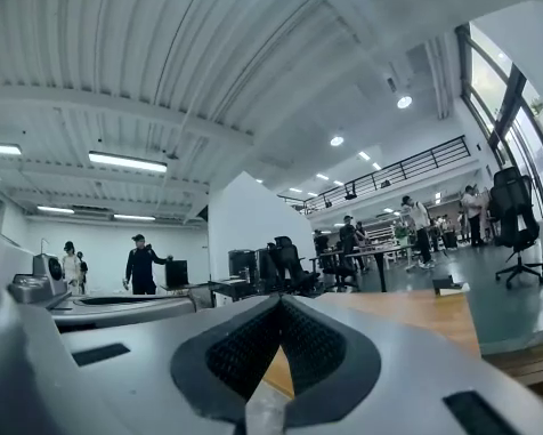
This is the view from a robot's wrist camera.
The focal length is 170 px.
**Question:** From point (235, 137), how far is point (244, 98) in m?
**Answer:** 0.58

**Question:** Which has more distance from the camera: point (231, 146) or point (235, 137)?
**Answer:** point (231, 146)

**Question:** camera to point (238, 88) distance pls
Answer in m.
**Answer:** 1.64

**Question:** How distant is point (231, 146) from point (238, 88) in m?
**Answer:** 1.09

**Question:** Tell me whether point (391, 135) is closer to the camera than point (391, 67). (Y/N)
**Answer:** N

